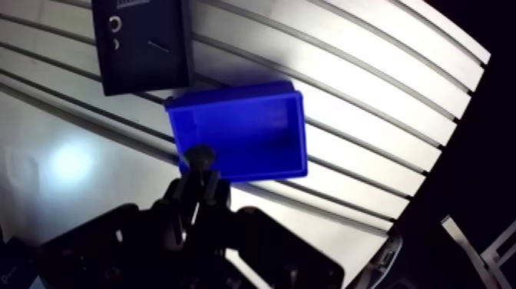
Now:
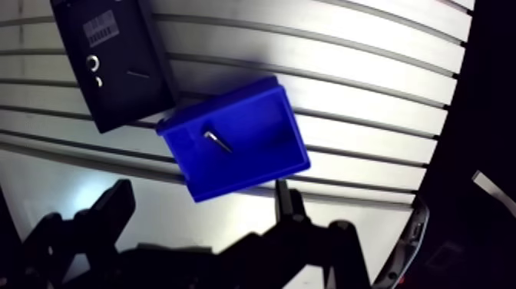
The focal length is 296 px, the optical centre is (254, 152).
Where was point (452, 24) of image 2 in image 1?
[465, 73]
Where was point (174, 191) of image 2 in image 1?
[164, 169]
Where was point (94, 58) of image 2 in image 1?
[118, 19]
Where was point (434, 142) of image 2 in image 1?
[423, 177]
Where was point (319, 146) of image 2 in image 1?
[318, 158]
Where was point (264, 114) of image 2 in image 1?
[272, 114]
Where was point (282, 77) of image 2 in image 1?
[297, 83]
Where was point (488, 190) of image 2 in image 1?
[454, 236]
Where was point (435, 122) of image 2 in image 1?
[428, 159]
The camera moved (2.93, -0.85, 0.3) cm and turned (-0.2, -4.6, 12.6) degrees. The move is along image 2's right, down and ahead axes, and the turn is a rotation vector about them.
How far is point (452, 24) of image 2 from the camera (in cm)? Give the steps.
Match in image 1: (465, 73)
Lens distortion: too large to triangulate
Estimated depth ≈ 31.2 cm
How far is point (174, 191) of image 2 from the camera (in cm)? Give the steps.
Match in image 1: (164, 169)
Lens distortion: small
Without the rotation = (164, 169) rotated by (0.2, 4.6, -12.6) degrees = (195, 184)
Parallax in x = 195 - 174 = 21 px
Pixels from centre = 195 - 254 = -59 px
Depth = (focal length × move right - pixels from centre × move ahead) / parallax = (296 × 2.93 - (-59) × 0.3) / 21 = (867.28 - (-17.7)) / 21 = 884.98 / 21 = 42.1 cm
